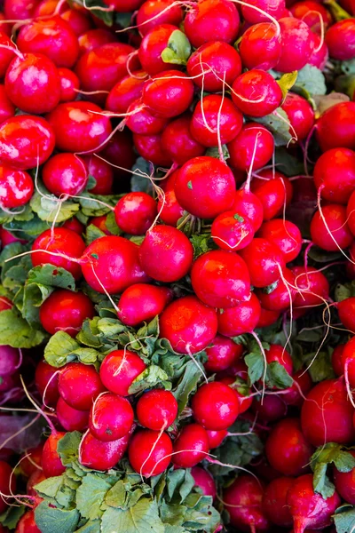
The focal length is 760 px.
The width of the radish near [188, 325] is 3.0 centimetres.
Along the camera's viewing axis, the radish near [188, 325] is 39.4 centimetres out.
